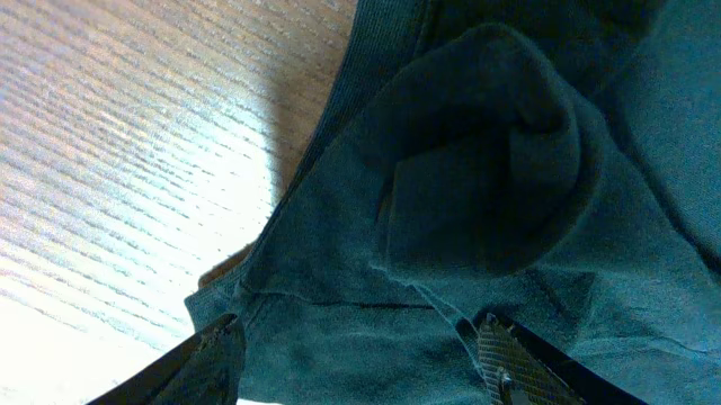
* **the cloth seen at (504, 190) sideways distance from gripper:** Right: 3.8 cm
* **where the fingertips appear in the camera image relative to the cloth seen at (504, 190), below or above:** Below
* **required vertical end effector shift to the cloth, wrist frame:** Up: 3.3 cm
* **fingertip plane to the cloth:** 1.8 cm
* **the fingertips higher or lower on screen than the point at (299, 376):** Higher
